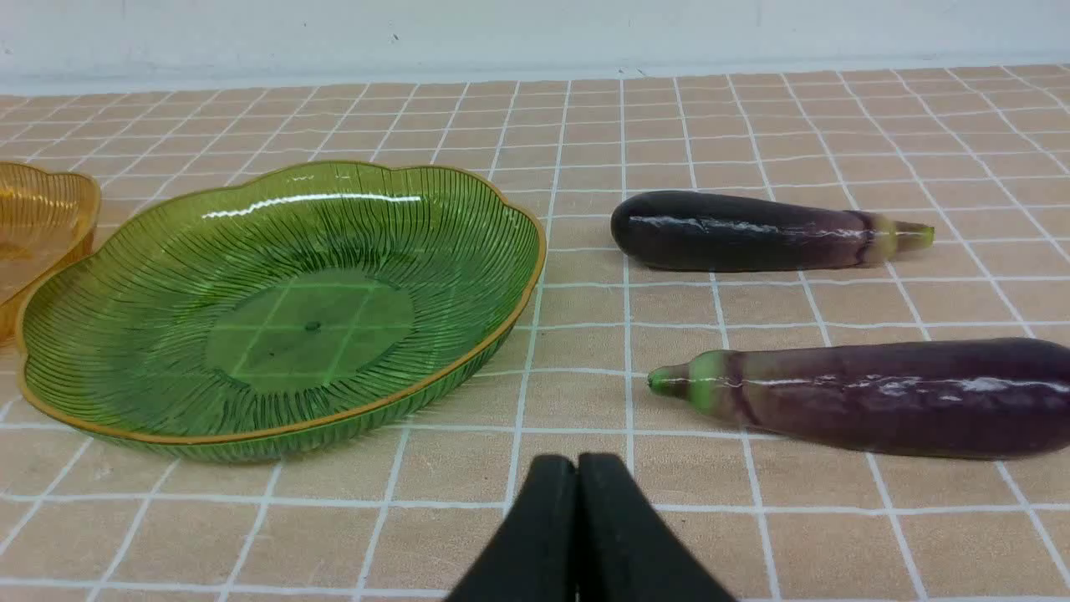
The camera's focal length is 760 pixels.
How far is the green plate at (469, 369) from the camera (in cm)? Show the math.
Actual span ≈ 24.0 cm
Edges: (19, 384), (545, 244)
Apparent span = √((545 − 19)² + (384 − 244)²) = 544 px
Depth = focal length × actual span / apparent span = 760 × 24.0 / 544 = 33.5 cm
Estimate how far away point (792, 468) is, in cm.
30.8
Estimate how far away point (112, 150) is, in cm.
62.9
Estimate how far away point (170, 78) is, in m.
0.752
